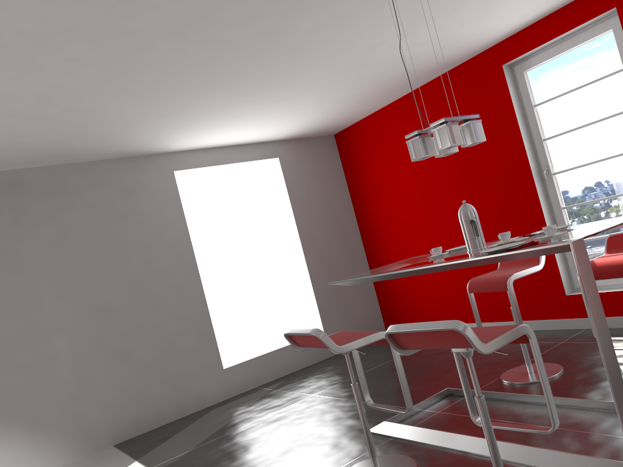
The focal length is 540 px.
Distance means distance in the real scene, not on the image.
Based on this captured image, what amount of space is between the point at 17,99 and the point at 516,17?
144 inches

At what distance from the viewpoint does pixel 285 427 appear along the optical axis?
13.3ft

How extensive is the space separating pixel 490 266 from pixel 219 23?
3541 mm

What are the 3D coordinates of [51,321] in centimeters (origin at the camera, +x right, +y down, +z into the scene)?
(-228, 78, 473)

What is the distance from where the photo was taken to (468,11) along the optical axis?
12.6 feet

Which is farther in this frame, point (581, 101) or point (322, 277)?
point (322, 277)

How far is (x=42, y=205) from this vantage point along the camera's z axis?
4.85 meters

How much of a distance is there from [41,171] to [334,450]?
11.7ft

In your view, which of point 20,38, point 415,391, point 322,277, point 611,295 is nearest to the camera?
point 20,38

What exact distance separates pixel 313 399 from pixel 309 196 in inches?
103

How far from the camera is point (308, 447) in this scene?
3.51m

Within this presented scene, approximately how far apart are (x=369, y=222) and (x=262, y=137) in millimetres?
1692

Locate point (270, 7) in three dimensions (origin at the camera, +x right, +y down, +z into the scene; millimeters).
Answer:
(-229, -1261, 3010)

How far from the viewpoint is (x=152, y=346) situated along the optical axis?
5.16 m

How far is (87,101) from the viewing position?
12.1 feet

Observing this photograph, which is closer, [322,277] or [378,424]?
[378,424]

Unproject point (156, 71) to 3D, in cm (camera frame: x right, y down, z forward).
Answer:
(-100, -104, 347)

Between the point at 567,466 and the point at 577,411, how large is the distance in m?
0.68

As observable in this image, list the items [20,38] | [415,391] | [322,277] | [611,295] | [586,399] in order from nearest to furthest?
1. [20,38]
2. [586,399]
3. [415,391]
4. [611,295]
5. [322,277]

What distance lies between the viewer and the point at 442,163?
5.54 metres

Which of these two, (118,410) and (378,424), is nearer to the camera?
(378,424)

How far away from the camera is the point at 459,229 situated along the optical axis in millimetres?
5524

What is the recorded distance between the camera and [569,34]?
438cm
